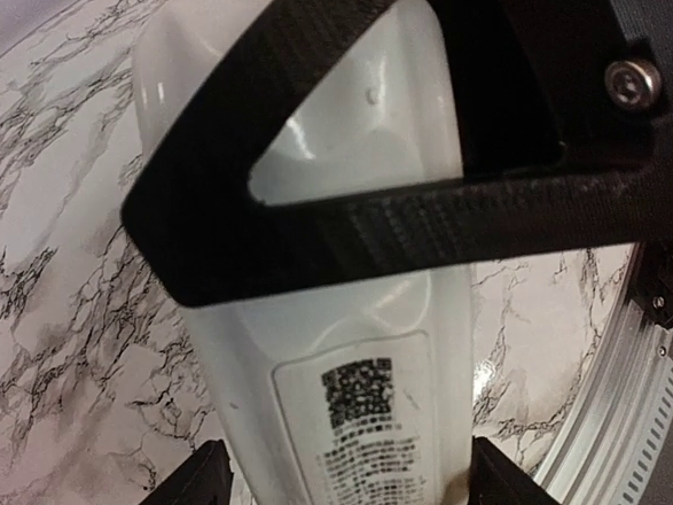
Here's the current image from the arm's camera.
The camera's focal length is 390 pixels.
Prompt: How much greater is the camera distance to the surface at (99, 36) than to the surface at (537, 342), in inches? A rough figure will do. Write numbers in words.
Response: three inches

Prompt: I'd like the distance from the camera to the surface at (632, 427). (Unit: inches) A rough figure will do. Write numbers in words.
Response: ten inches

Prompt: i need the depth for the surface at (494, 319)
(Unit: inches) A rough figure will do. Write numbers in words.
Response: ten inches

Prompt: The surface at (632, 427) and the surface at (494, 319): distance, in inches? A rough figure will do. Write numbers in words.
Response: seven inches

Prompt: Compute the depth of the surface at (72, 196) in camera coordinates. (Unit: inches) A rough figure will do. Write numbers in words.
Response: ten inches

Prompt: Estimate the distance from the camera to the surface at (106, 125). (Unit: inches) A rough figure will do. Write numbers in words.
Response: eleven inches

